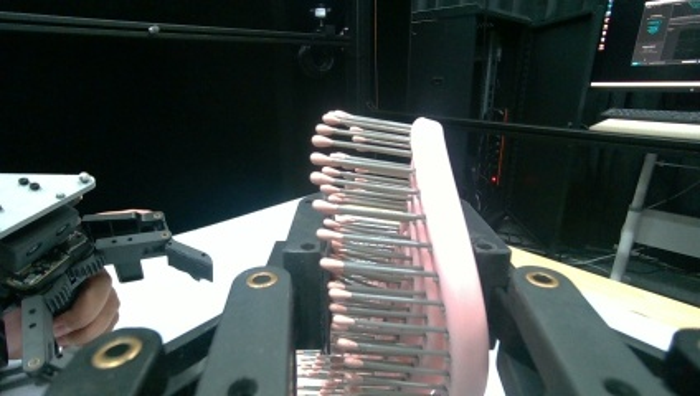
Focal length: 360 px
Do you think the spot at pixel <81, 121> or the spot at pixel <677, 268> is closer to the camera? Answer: spot at pixel <81, 121>
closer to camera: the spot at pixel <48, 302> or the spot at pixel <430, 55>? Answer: spot at pixel <48, 302>
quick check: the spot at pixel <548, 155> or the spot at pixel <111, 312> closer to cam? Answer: spot at pixel <111, 312>
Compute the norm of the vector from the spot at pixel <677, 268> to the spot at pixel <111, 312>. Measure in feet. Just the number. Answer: 7.2
